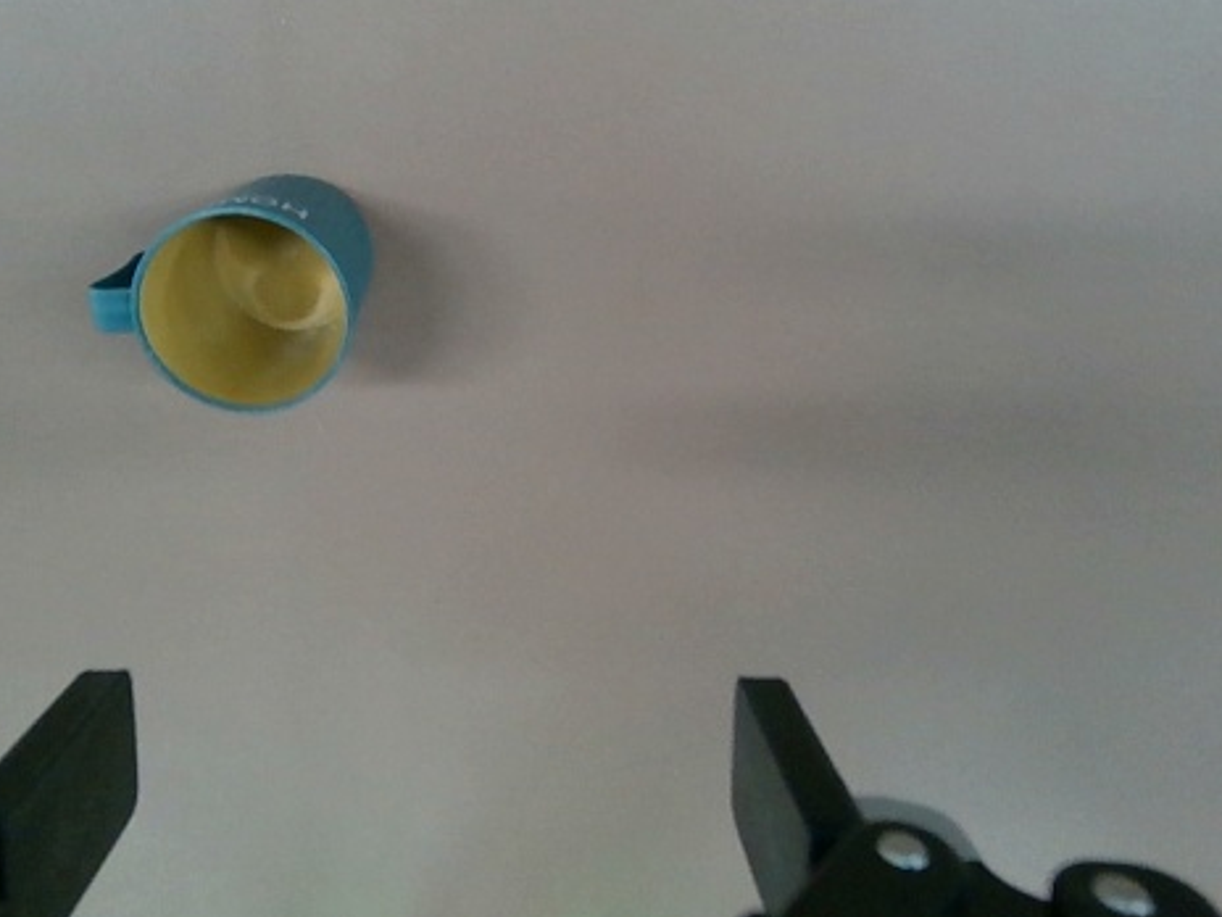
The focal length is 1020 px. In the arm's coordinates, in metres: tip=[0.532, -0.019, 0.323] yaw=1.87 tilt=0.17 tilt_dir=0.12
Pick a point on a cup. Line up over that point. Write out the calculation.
Cup: at (238, 299)
Where the gripper would land: (502, 264)
Gap right in the image: about -0.124 m
Gap up in the image: about -0.014 m
Image right, in the arm's axes = (cos(yaw), sin(yaw)) = (cos(1.87), sin(1.87)) = (-0.295, 0.956)
Image up, in the arm's axes = (-sin(yaw), cos(yaw)) = (-0.956, -0.295)
Move = gap right * image right + gap up * image up = -0.124 * (-0.295, 0.956) + (-0.014) * (-0.956, -0.295) = (0.050, -0.114) m
New position = tip + move = (0.532, -0.019) + (0.050, -0.114) = (0.582, -0.133) m
Distance to move = sqrt(0.050^2 + (-0.114)^2) = 0.124 m
Lined up already (within 0.02 m)? 0.124 >= 0.02, so no
